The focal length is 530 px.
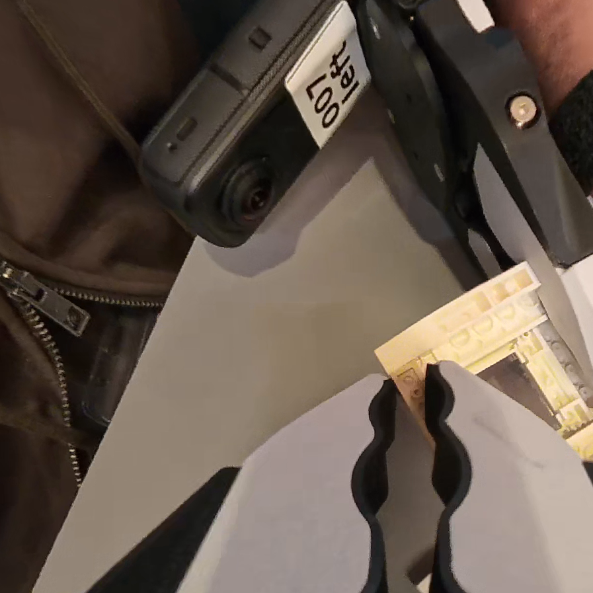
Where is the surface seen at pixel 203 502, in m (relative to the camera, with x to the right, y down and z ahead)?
(-0.014, 0.035, 0.087)

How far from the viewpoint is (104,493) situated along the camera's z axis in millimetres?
208

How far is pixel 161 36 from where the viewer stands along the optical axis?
11.13 inches

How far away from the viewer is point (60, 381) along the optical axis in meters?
0.217

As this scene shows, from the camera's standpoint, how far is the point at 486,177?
146 millimetres

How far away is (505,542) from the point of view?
6.8cm

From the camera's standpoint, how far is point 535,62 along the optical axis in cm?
14.1

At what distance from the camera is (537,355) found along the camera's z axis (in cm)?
14.6

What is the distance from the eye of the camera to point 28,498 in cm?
21.4

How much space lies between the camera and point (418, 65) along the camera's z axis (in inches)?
5.82
